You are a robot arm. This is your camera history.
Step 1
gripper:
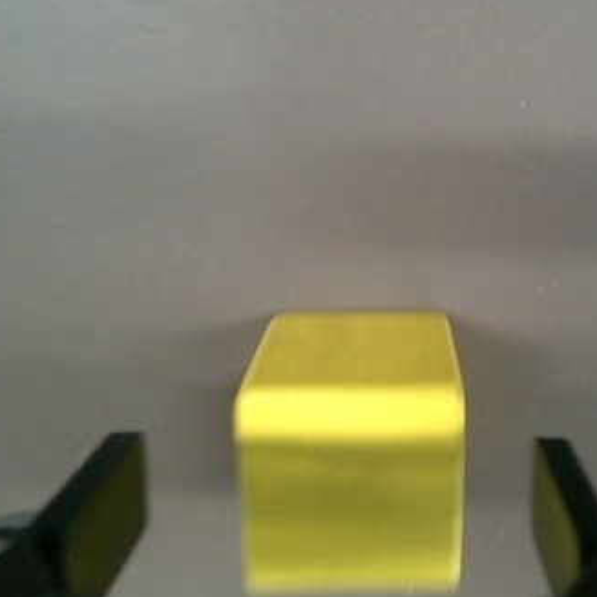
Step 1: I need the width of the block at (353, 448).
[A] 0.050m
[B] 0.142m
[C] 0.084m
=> [A]
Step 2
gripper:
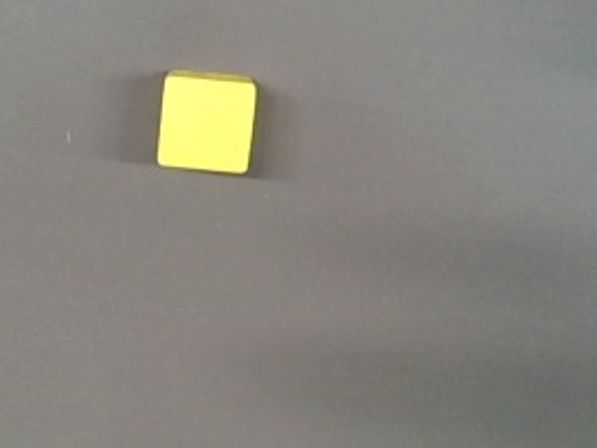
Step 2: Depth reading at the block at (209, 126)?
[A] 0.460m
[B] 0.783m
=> [A]
